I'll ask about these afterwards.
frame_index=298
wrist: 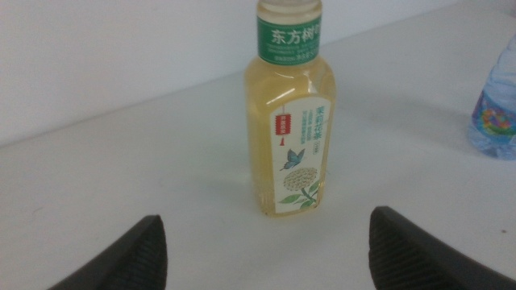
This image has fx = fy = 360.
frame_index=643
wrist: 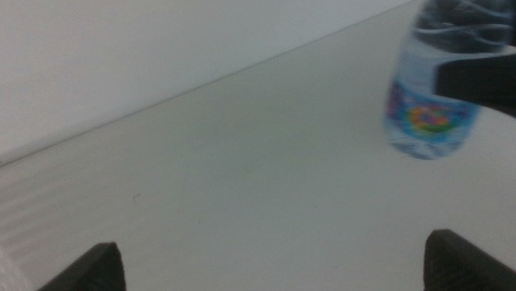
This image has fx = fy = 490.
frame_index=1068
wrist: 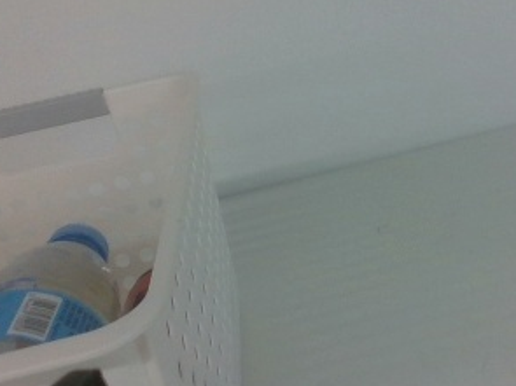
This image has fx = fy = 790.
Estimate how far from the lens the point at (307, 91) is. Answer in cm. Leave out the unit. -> 64.2
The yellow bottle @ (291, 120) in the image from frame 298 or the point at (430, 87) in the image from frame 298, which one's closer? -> yellow bottle @ (291, 120) in the image from frame 298
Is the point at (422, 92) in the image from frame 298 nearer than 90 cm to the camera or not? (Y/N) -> Y.
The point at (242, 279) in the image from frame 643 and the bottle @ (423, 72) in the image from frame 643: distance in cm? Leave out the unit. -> 22.8
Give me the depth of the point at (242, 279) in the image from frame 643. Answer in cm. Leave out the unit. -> 42.8
